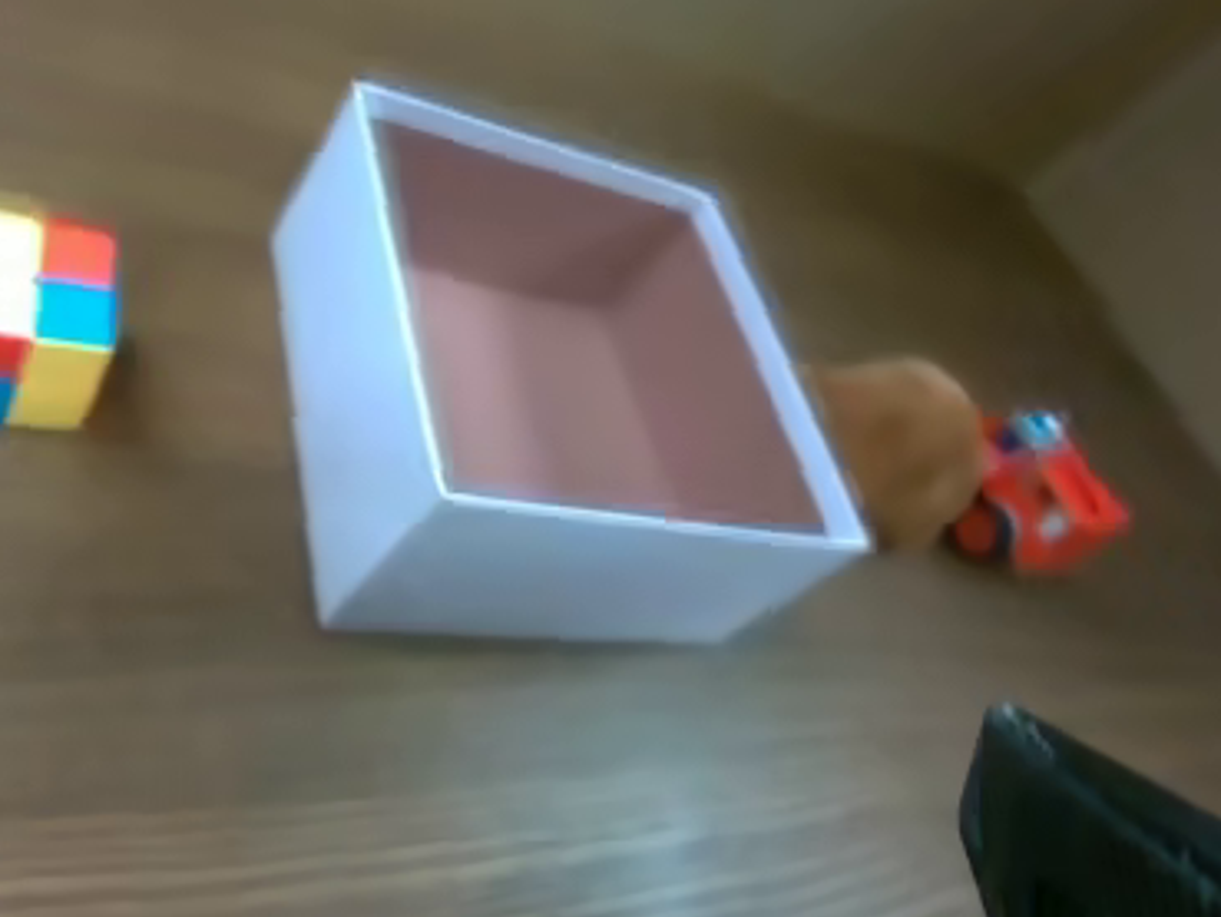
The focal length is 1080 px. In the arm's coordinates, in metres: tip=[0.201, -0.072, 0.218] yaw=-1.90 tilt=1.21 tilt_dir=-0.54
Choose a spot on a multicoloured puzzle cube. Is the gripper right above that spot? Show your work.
Multicoloured puzzle cube: at (24, 349)
Going straight down, the gripper lands: below the image
Gap right in the image ~ -0.044 m
Gap up in the image ~ 0.185 m
Image right, in the arm's axes = (cos(yaw), sin(yaw)) = (cos(-1.90), sin(-1.90)) = (-0.323, -0.946)
Image up, in the arm's axes = (-sin(yaw), cos(yaw)) = (0.946, -0.323)
Move = gap right * image right + gap up * image up = -0.044 * (-0.323, -0.946) + 0.185 * (0.946, -0.323) = (0.189, -0.018) m
Goal = tip + move = (0.201, -0.072) + (0.189, -0.018) = (0.390, -0.090) m
Distance to move = sqrt(0.189**2 + (-0.018)**2) = 0.190 m
Lined up (within 0.02 m)? 0.190 >= 0.02, so no
